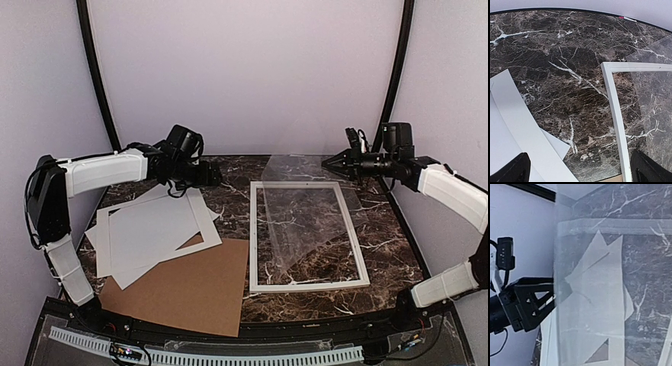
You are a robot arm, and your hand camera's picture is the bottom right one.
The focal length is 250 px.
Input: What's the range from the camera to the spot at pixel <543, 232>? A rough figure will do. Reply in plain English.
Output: The spot at pixel <543, 232> appears at a camera distance of 92 cm.
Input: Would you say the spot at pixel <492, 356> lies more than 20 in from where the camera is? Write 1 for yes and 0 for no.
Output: 1
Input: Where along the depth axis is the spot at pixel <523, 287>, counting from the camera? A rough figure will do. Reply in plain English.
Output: The estimated depth of the spot at pixel <523, 287> from the camera is 34 cm.
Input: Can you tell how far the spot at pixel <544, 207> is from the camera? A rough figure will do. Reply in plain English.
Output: The camera sees the spot at pixel <544, 207> at a depth of 93 cm.
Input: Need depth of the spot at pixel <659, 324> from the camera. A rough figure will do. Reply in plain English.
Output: The camera sees the spot at pixel <659, 324> at a depth of 38 cm.
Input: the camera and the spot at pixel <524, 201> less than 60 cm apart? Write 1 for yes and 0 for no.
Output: 0
